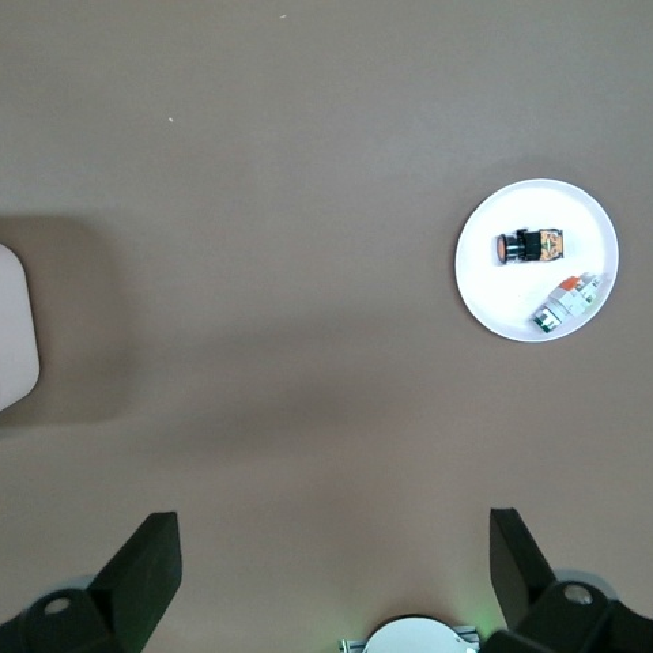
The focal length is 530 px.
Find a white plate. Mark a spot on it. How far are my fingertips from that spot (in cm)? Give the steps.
Where the fingertips would meet: pixel (334, 520), depth ≈ 16.4 cm
White plate: pixel (504, 295), depth ≈ 62.0 cm
Ahead = object depth − fingertip depth = 62.0 − 16.4 = 45.6 cm
Right of the fingertips ≈ 16.9 cm
Down from the fingertips ≈ -9.8 cm
Distance = √(ahead² + right² + down²) = √(45.6² + 16.9² + (-9.8)²) = 49.6 cm
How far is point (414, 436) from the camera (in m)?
0.658
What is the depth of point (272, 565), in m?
0.697
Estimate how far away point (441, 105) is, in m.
0.582
